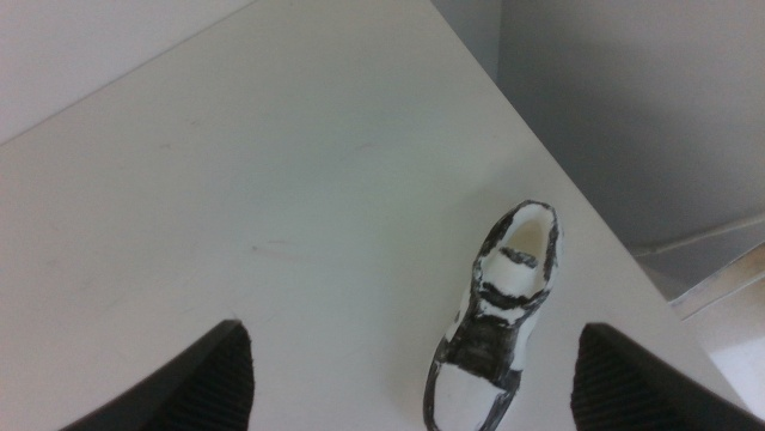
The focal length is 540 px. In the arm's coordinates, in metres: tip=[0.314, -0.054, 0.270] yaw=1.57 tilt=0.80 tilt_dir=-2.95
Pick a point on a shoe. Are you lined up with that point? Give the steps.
Shoe: at (500, 314)
Where the gripper would land if it went straight down: below the picture
Offset right in the picture: about 0.024 m
Offset up in the picture: about 0.063 m
Picture right, in the arm's axes = (cos(yaw), sin(yaw)) = (cos(1.57), sin(1.57)) = (0.001, 1.000)
Picture up, in the arm's axes = (-sin(yaw), cos(yaw)) = (-1.000, 0.001)
Move = offset right * picture right + offset up * picture up = 0.024 * (0.001, 1.000) + 0.063 * (-1.000, 0.001) = (-0.063, 0.024) m
New position = tip + move = (0.314, -0.054) + (-0.063, 0.024) = (0.251, -0.030) m
Length of the move = sqrt((-0.063)^2 + 0.024^2) = 0.067 m
Lined up (within 0.02 m)? 0.067 >= 0.02, so no
